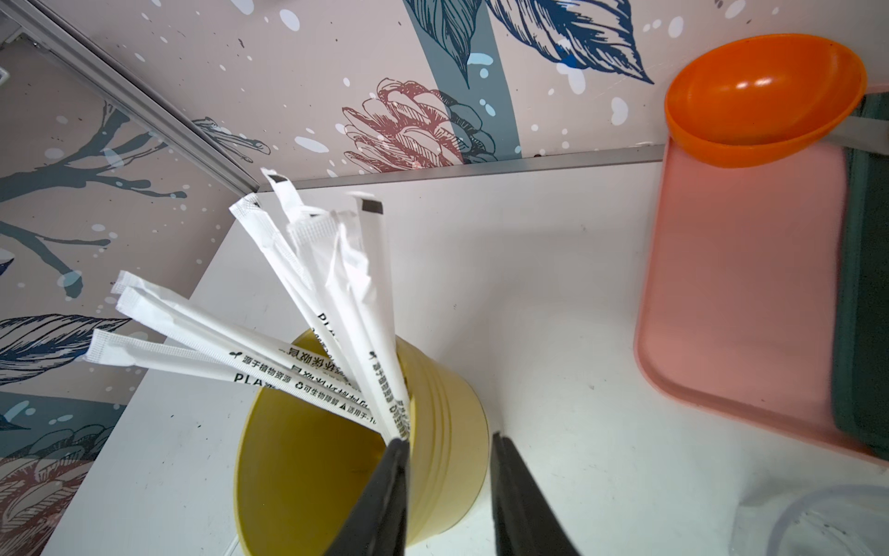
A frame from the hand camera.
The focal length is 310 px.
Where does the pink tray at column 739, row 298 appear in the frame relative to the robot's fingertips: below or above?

Above.

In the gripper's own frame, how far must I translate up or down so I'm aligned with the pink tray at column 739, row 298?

Down by 1.3 in.

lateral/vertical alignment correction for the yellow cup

Left by 3.5 in, then down by 4.0 in.

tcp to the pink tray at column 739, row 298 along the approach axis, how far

~5.6 in.

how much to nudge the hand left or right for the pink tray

Right by 8.7 in.

